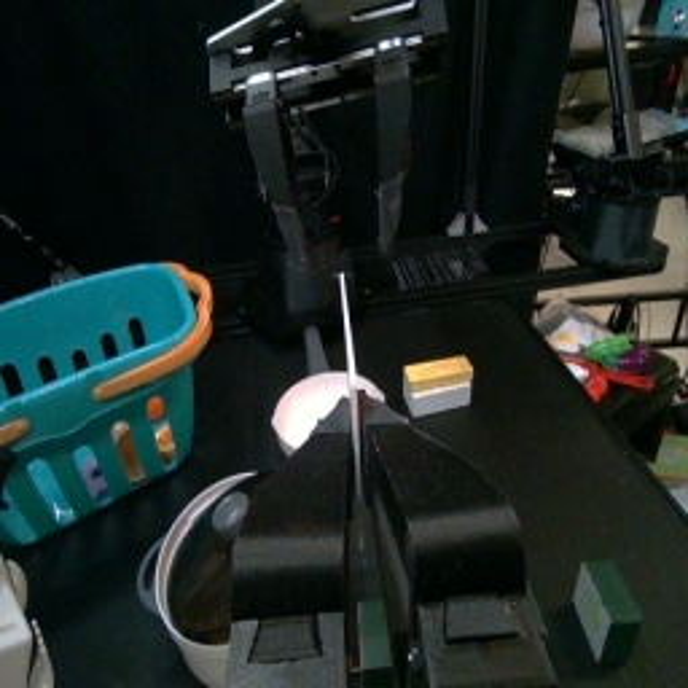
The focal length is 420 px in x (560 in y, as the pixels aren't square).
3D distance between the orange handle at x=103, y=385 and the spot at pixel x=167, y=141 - 46.1 cm
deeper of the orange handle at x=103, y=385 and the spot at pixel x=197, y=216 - the spot at pixel x=197, y=216
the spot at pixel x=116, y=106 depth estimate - 65.8 cm
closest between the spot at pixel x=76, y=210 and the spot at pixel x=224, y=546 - the spot at pixel x=224, y=546
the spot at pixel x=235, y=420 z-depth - 45.3 cm
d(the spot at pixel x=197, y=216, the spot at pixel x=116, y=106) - 17.2 cm
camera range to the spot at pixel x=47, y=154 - 66.9 cm
